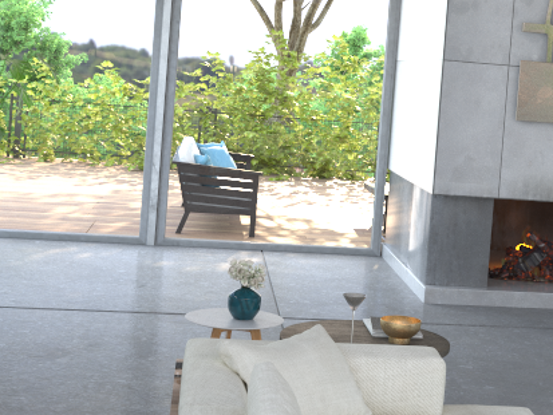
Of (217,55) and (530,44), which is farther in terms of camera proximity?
(217,55)

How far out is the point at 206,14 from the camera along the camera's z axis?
33.3 feet

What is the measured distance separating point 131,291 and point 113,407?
276 centimetres

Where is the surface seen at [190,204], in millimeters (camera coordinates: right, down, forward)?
(-717, -34, 10334)

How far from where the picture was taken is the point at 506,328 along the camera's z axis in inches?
300

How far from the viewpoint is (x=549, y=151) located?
8.26m

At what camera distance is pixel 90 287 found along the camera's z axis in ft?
27.2

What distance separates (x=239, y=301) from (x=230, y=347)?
2.22 ft

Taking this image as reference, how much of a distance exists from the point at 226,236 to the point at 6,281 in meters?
2.50

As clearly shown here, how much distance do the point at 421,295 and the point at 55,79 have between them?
338cm

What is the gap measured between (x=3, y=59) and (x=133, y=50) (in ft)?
3.41

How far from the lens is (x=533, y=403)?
5847mm

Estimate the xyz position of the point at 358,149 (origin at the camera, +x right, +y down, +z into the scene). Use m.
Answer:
(0.71, -0.51, 10.35)

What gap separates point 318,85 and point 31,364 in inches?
187

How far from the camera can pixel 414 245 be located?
29.4ft

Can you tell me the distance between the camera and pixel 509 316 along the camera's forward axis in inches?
316

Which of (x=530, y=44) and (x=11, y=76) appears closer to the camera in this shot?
(x=530, y=44)

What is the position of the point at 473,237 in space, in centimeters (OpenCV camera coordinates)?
(140, 22, 844)

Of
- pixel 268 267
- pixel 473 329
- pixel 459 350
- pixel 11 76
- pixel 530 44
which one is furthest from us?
pixel 11 76

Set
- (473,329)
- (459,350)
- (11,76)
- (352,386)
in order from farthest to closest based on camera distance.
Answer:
(11,76)
(473,329)
(459,350)
(352,386)

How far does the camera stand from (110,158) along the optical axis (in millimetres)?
10251

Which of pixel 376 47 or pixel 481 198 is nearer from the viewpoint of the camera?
pixel 481 198

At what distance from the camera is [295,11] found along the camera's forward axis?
401 inches
